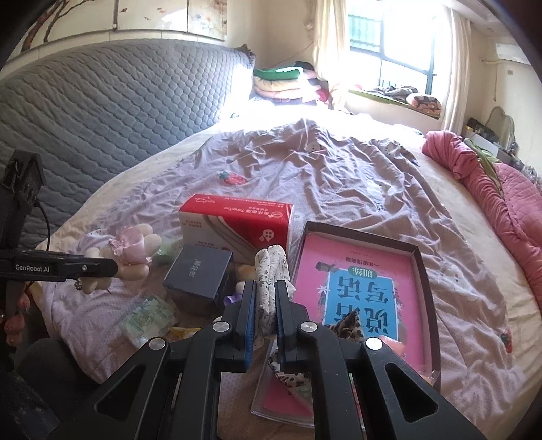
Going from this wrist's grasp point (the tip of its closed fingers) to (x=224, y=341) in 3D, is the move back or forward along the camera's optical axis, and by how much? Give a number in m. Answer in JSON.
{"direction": "back", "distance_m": 0.058}

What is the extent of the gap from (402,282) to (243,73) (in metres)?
1.74

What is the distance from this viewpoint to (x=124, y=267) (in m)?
0.18

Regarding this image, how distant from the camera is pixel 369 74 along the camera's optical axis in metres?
2.34

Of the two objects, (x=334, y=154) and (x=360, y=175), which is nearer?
(x=360, y=175)

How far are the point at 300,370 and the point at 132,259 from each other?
0.19 m

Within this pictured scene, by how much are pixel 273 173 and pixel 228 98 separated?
1.03 m

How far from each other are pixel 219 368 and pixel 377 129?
146.7cm

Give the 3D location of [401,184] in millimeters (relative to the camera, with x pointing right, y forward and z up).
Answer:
(381, 493, 133)

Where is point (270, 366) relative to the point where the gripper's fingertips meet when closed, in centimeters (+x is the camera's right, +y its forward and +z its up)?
(0.3, 5.7, -10.4)

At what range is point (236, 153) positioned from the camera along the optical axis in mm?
678

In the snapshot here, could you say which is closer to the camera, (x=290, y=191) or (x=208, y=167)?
(x=290, y=191)

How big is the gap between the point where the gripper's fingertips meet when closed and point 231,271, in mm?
158

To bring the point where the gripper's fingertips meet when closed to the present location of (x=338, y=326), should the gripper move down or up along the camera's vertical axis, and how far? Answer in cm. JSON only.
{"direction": "down", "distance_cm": 5.5}

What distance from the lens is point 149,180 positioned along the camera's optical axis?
1.797ft

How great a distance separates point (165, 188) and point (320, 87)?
2342mm

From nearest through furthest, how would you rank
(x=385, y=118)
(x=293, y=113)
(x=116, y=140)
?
1. (x=116, y=140)
2. (x=293, y=113)
3. (x=385, y=118)

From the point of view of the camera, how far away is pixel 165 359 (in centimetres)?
5.6

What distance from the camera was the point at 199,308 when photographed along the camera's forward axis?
0.819 feet

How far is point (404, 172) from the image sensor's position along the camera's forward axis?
0.58 m

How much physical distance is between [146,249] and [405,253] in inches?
16.21

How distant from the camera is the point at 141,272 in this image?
7.33 inches

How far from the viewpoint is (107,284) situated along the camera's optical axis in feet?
0.55

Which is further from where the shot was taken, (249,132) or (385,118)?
(385,118)

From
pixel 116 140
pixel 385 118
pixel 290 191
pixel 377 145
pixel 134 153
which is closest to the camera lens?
pixel 290 191

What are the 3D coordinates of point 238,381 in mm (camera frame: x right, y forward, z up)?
(-33, 196, -173)

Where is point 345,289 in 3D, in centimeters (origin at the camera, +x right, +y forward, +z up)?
(11.6, 28.8, -8.6)
